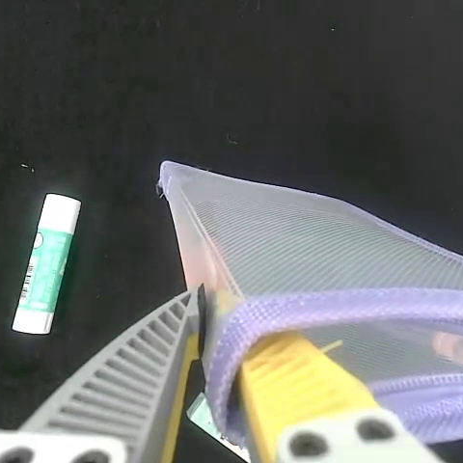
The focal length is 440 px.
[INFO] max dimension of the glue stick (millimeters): 83
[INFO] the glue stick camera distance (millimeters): 264
